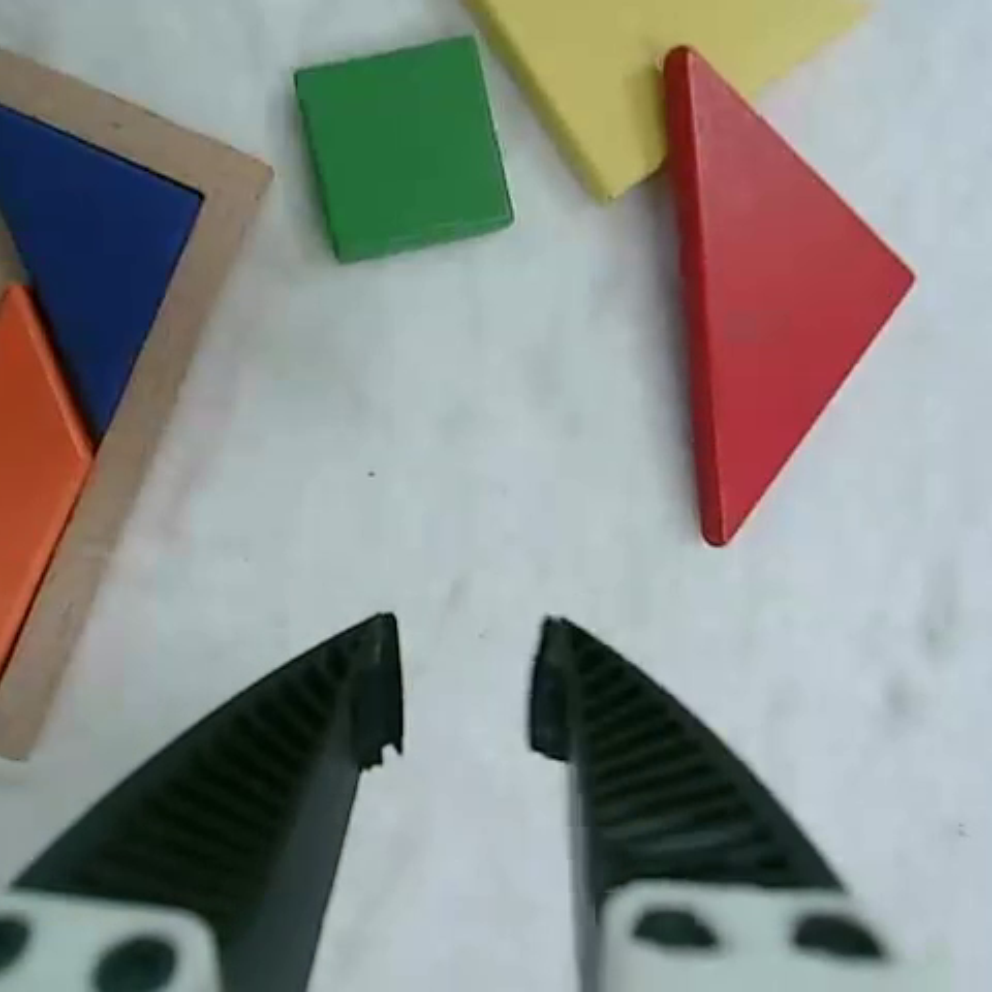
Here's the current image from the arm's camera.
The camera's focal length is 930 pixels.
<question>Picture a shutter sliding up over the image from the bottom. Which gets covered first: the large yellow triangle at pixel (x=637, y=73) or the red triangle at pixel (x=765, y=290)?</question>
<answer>The red triangle.</answer>
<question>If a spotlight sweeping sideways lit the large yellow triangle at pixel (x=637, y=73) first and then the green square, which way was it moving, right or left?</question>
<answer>Left.</answer>
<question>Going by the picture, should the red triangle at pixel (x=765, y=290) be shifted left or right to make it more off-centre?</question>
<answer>Right.</answer>
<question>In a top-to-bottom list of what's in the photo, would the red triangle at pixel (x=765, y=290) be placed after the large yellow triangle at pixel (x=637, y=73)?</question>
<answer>Yes.</answer>
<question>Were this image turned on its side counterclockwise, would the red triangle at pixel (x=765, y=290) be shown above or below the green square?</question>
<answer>Above.</answer>
